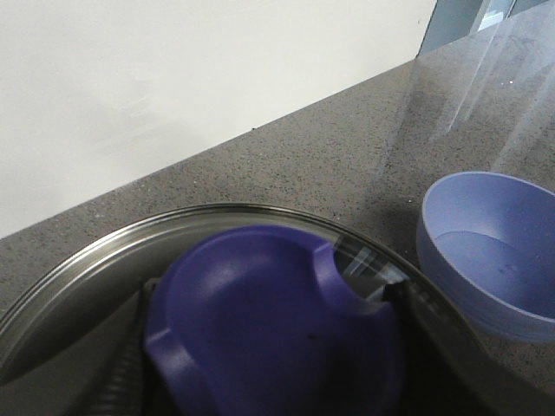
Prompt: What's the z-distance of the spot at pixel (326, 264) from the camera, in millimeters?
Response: Around 103 millimeters.

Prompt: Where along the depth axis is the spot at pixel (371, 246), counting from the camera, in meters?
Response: 0.199 meters.

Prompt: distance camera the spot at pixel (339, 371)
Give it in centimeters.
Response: Roughly 9.2 centimeters.

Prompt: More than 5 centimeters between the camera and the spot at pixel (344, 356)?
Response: yes

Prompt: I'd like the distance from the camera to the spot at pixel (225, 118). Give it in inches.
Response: Maybe 18.0 inches.

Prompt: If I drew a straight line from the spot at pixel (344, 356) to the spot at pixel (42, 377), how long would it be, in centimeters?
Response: Approximately 5.8 centimeters.

